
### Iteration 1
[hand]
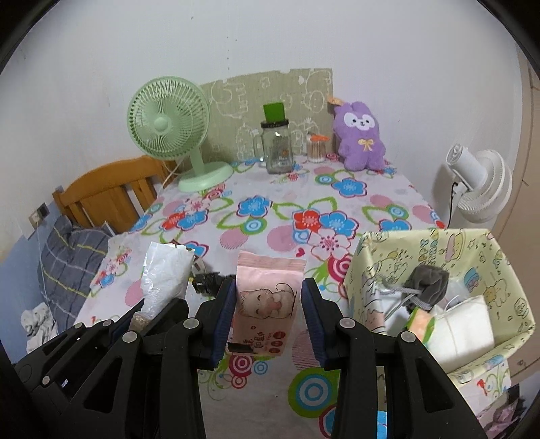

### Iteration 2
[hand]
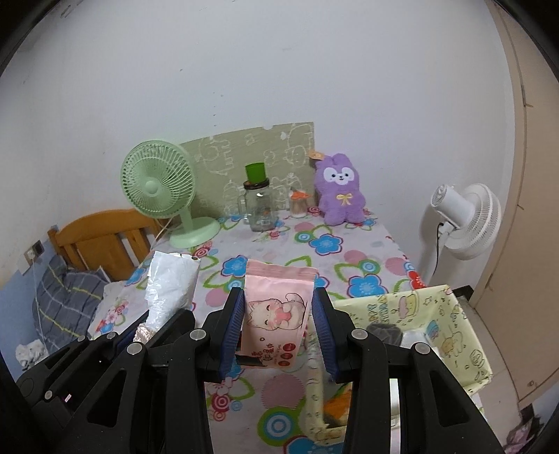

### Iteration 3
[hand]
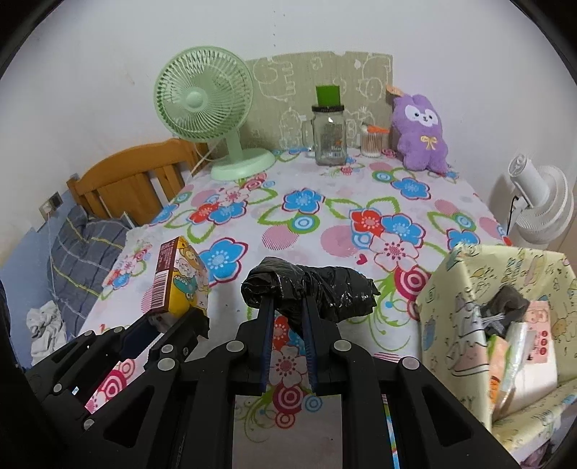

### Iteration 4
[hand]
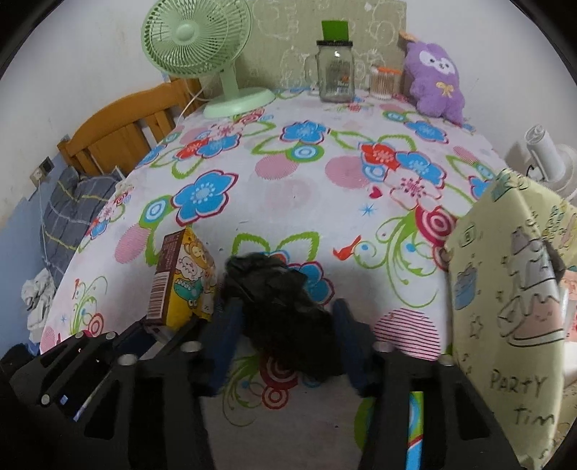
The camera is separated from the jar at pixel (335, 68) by 31.5 centimeters.
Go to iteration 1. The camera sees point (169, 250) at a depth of 13.4 centimeters.
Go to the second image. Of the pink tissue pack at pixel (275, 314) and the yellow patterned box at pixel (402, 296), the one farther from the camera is the yellow patterned box.
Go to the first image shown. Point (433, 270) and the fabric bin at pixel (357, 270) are 9.5 centimeters apart.
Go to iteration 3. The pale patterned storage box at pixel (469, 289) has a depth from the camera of 10.6 centimeters.
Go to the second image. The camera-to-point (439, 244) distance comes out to 61.4 centimeters.
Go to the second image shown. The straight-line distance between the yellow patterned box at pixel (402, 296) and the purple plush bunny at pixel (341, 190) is 39.4 centimeters.
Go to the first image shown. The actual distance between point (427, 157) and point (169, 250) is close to 84.7 centimeters.
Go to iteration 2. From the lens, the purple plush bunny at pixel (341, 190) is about 56.4 centimeters away.
